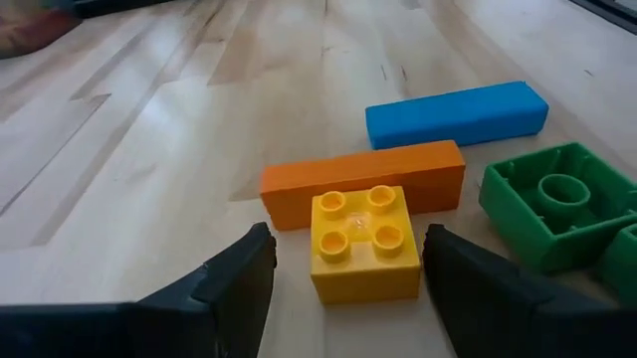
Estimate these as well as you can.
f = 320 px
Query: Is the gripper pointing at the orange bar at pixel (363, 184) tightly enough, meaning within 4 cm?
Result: yes
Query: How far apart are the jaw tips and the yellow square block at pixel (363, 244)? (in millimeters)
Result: It's 13 mm.
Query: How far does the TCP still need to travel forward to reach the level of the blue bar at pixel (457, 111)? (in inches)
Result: Looks like 1.9 in.
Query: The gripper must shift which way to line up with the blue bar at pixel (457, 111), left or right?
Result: The blue bar at pixel (457, 111)? right.
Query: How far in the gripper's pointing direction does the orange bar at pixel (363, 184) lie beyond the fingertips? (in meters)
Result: Approximately 0.010 m.
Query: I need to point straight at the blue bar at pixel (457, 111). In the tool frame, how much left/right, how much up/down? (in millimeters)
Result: Shift 50 mm right and 36 mm up.
